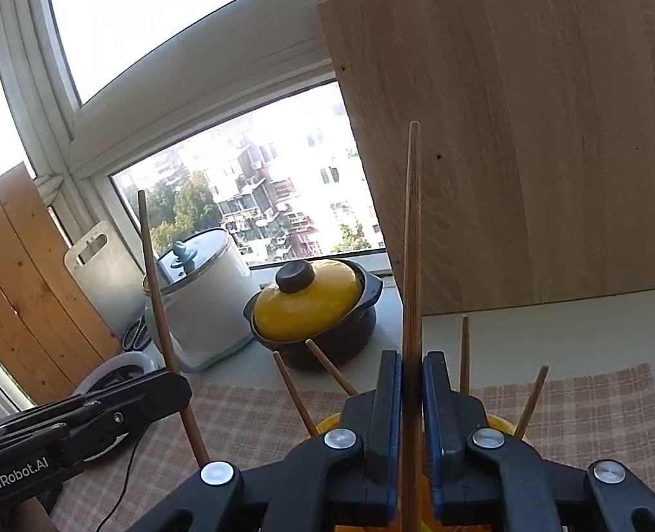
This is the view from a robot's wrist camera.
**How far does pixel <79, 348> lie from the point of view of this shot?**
685 mm

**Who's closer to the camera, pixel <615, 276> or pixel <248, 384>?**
pixel <615, 276>

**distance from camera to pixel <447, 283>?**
482 mm

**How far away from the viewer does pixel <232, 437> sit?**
463 mm

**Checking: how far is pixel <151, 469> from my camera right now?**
458 mm

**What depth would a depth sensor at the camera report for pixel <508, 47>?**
321 mm

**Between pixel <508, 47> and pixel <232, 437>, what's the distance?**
549 mm

